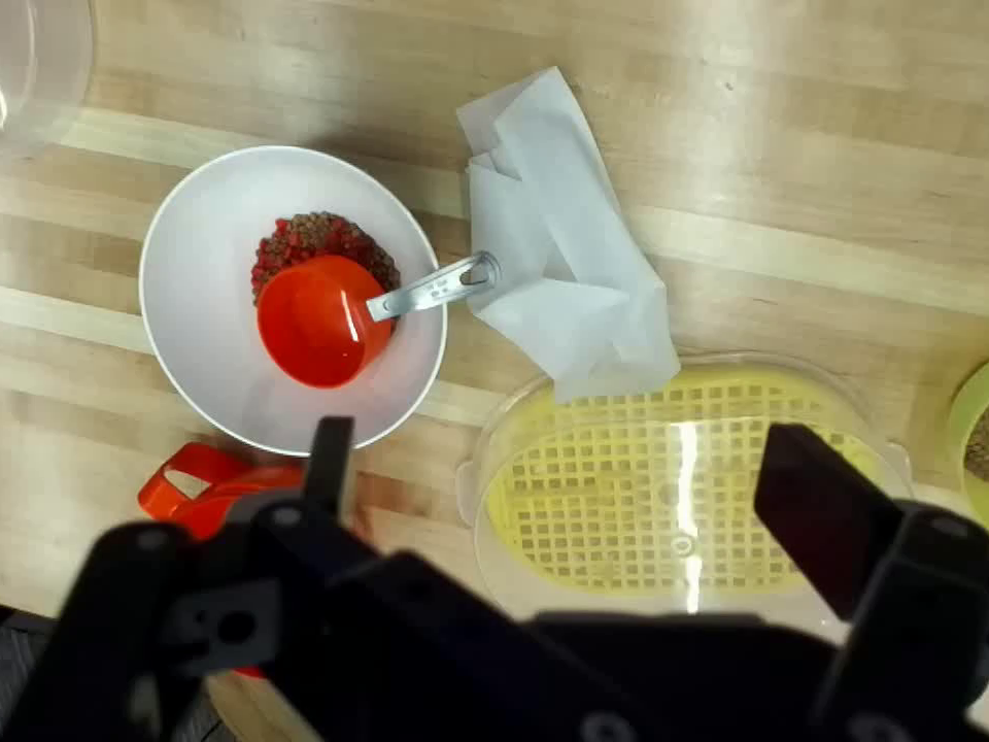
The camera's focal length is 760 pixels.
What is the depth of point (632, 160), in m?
0.419
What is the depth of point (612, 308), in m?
0.430
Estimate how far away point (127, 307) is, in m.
0.511
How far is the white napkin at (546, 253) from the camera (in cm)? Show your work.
Physical span: about 18.4 cm
Edges: (475, 101), (613, 394)
Span in pixels = sqrt((613 - 475)^2 + (394 - 101)^2) = 324 px
Distance = focal length * physical span / span in pixels = 760 * 18.4 / 324 = 43.2 cm
